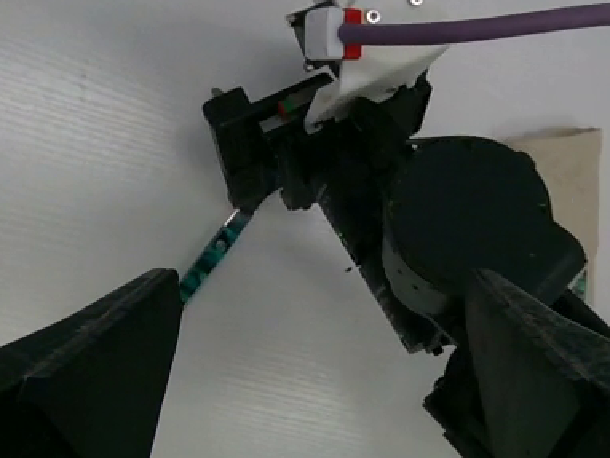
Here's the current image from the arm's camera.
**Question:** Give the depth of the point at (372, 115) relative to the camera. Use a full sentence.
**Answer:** The range from the camera to the point at (372, 115) is 284mm.

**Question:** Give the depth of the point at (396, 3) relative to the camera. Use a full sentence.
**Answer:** The range from the camera to the point at (396, 3) is 238mm.

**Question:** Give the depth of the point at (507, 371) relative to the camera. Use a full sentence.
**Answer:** The range from the camera to the point at (507, 371) is 114mm.

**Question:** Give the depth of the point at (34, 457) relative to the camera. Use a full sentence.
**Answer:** The range from the camera to the point at (34, 457) is 85mm.

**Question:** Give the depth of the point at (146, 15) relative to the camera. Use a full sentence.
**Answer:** The range from the camera to the point at (146, 15) is 395mm.

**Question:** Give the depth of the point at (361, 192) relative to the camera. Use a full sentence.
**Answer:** The range from the camera to the point at (361, 192) is 292mm.

